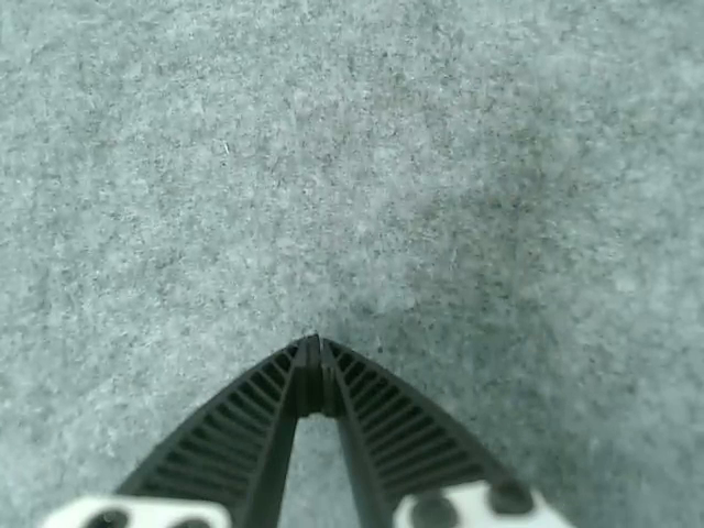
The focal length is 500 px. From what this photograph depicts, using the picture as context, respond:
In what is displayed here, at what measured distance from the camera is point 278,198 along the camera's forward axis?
17.4cm

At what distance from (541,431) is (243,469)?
9.8 cm

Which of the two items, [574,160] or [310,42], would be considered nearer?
[574,160]

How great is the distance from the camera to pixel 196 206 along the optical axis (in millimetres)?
176

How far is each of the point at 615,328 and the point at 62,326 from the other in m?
0.179

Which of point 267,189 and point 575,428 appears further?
point 267,189

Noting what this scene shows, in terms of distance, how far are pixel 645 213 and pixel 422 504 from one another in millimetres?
135

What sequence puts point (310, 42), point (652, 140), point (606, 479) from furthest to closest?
point (310, 42) → point (652, 140) → point (606, 479)

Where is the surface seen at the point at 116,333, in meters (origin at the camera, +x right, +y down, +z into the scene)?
(-0.078, 0.023, 0.165)

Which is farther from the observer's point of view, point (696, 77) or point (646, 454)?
point (696, 77)

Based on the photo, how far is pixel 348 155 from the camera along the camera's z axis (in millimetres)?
176

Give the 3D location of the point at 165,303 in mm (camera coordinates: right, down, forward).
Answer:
(-62, 13, 167)

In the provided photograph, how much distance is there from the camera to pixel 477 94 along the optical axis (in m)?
0.179

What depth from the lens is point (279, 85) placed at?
187 millimetres

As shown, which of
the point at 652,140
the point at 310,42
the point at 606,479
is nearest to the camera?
the point at 606,479

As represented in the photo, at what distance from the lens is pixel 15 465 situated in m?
0.156

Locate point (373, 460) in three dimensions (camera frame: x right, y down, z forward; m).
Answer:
(0.004, 0.033, 0.084)

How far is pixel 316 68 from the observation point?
7.38 inches

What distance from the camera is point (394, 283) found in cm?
16.3

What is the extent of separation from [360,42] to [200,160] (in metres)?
0.075

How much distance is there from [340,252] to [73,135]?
0.112 metres

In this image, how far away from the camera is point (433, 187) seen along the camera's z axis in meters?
0.170

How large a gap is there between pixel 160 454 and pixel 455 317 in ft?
0.327
